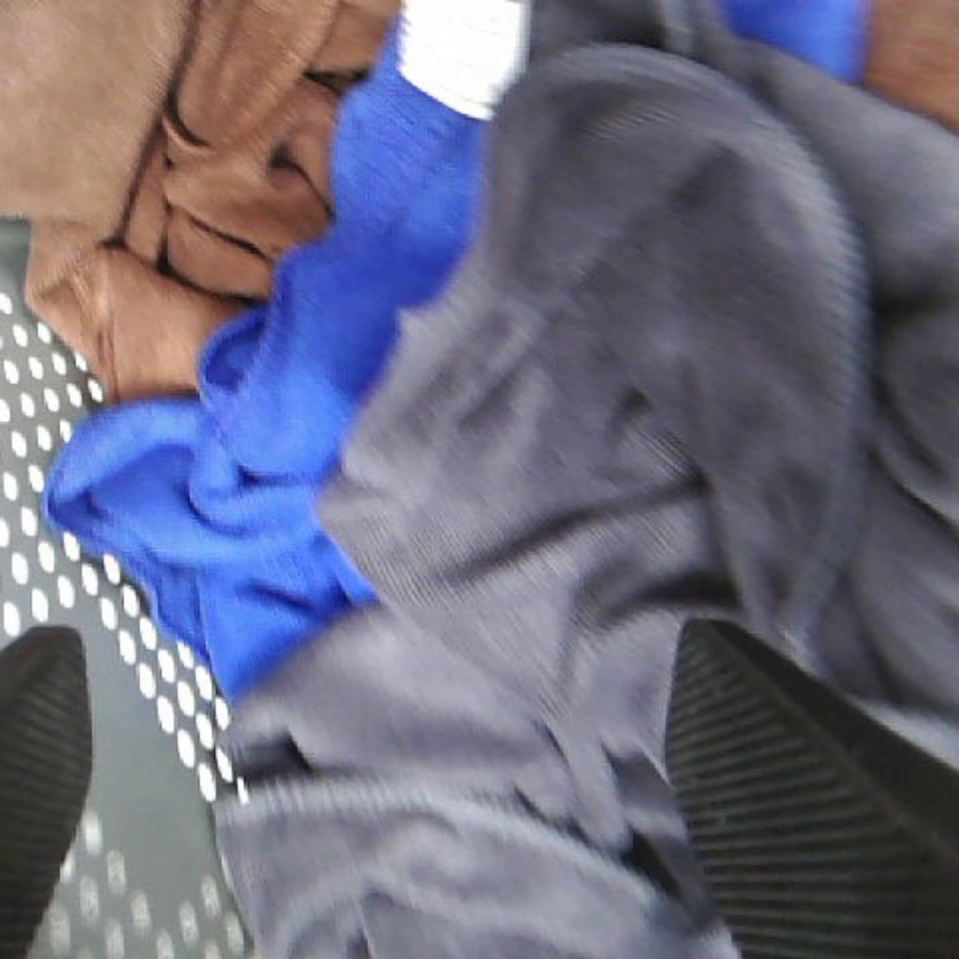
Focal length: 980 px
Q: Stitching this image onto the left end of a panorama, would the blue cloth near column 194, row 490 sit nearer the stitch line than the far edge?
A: no
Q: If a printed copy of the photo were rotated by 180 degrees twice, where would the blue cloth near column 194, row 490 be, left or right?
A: left
